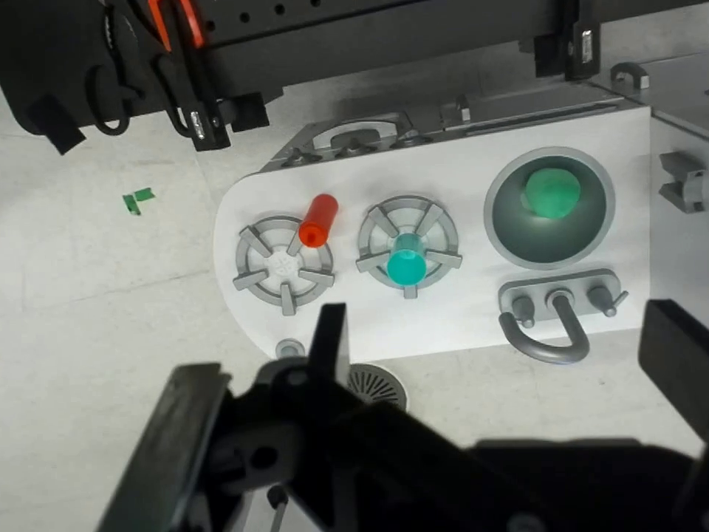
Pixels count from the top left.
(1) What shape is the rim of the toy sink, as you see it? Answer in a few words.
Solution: Round, like a circle.
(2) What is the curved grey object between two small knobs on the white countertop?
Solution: It is the faucet of a toy kitchen sink.
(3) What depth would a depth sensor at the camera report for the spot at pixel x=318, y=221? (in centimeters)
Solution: Approx. 67.0cm.
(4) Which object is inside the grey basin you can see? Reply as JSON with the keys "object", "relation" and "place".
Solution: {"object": "green rounded object", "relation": "in", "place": "grey basin"}
